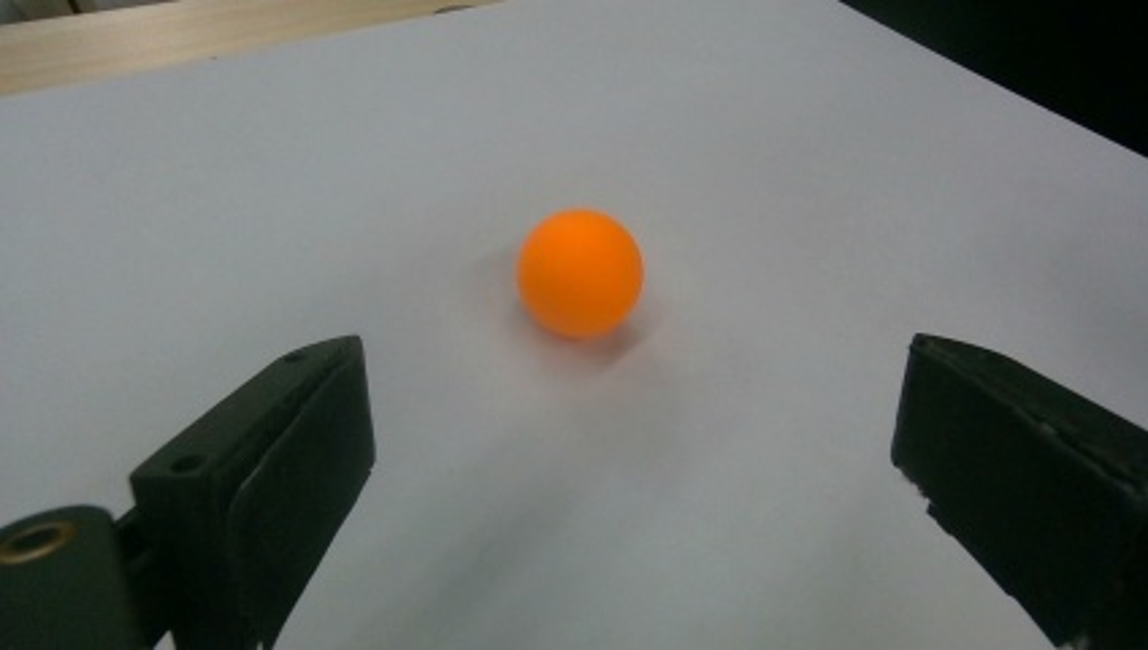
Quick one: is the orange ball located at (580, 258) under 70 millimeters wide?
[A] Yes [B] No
[A] Yes
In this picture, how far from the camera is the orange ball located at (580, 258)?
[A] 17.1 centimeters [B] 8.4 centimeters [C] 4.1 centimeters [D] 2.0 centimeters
[A] 17.1 centimeters
